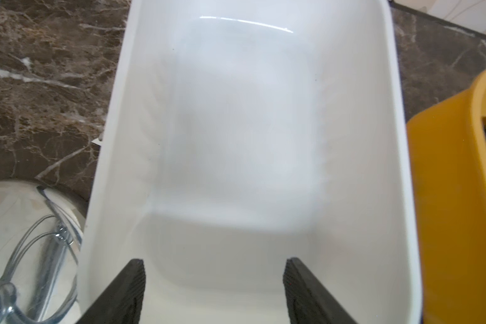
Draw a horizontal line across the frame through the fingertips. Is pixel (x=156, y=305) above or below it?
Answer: below
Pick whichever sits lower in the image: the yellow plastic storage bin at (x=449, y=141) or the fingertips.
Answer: the fingertips
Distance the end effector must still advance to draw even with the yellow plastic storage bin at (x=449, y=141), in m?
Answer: 0.066 m
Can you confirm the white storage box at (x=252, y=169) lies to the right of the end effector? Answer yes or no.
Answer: yes
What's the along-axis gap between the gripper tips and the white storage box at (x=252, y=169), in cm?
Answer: 8.8 cm
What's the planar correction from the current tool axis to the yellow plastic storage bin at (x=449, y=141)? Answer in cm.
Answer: right by 15.9 cm, then up by 3.0 cm
